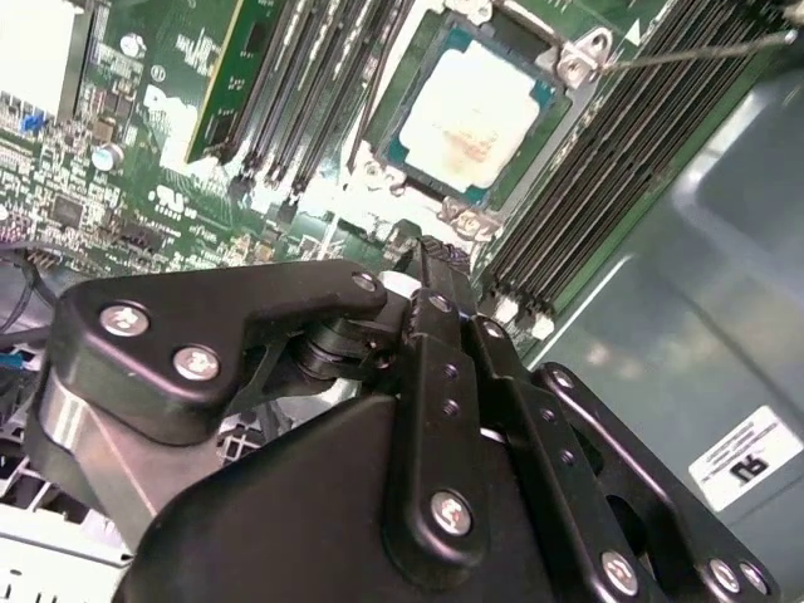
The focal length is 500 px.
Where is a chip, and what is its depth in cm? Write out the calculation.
Location: (476, 106)
Opposite edges: (432, 176), (505, 60)
Span in pixels = √((505 − 432)² + (176 − 60)²) = 137 px
Actual span ≈ 4.9 cm
Distance from the camera = focal length × actual span / span in pixels = 500 × 4.9 / 137 = 17.9 cm
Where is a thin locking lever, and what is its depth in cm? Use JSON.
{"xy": [704, 52], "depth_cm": 18.0}
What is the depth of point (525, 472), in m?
0.084
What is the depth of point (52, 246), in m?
0.219
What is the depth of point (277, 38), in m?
0.176
